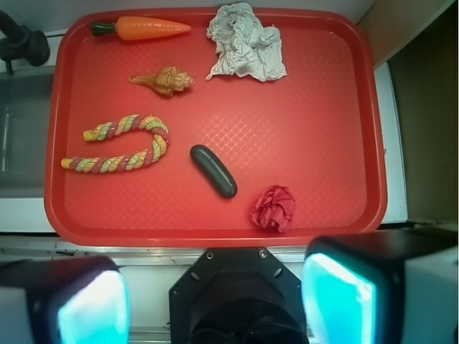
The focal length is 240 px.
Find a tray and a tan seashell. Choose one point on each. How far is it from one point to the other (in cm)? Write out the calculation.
Tray: at (323, 129), depth ≈ 27.9 cm
Tan seashell: at (163, 81), depth ≈ 26.7 cm
Offset across the image ≈ 19.5 cm
Depth offset = 27.9 − 26.7 = 1.2 cm
Distance = √(offset across the image² + depth offset²) = √(19.5² + 1.2²) = 19.5 cm
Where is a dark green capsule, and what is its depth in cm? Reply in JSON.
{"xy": [214, 170], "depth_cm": 25.8}
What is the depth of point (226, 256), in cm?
24.9
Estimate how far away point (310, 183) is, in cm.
27.3
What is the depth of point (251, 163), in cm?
27.4
